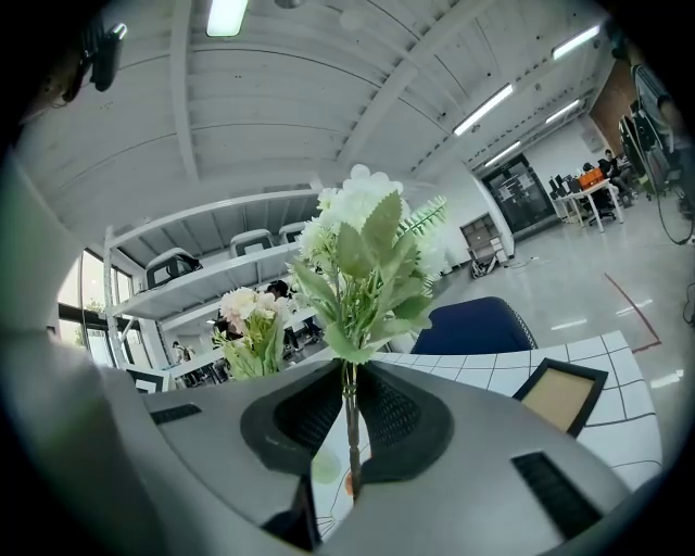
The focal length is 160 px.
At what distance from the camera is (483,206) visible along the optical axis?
3.112 m

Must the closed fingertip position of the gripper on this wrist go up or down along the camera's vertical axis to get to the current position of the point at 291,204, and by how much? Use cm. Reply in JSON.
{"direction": "up", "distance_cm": 66.5}

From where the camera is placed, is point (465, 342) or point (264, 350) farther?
point (465, 342)

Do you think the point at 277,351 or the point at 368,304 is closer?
the point at 368,304

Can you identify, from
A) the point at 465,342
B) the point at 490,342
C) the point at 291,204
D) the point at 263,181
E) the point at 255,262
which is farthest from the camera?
the point at 263,181

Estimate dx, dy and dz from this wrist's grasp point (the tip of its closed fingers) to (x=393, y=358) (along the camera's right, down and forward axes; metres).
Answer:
(0.145, 0.200, 0.377)

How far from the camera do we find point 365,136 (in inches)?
65.85

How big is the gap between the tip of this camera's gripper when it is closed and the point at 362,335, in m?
0.022

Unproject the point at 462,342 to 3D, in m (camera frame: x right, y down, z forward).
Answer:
(0.324, 0.183, 0.405)

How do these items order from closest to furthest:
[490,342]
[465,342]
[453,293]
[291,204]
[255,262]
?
1. [490,342]
2. [465,342]
3. [255,262]
4. [291,204]
5. [453,293]

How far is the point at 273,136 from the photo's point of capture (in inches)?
54.03

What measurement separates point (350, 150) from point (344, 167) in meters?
0.284

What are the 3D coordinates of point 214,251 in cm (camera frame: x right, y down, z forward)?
(-124.7, -26.0, 124.3)

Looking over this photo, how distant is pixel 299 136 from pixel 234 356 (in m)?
2.304

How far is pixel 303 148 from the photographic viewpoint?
68.27 inches

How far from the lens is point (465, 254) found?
3.849 m

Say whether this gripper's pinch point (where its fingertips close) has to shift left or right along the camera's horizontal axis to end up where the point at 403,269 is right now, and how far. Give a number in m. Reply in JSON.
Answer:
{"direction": "right", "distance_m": 0.043}

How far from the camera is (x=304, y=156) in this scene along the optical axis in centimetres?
187.8

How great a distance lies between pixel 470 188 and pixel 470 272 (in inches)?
82.20

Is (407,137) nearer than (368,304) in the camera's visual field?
No

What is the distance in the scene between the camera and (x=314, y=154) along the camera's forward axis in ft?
6.289

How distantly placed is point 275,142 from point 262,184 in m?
0.514

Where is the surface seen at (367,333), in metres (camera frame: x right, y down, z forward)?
(0.012, 0.036, 0.106)

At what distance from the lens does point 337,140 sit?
1826 mm

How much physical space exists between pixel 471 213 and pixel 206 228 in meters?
4.914

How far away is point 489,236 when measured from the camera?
10.565ft

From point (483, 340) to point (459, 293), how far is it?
3.304m
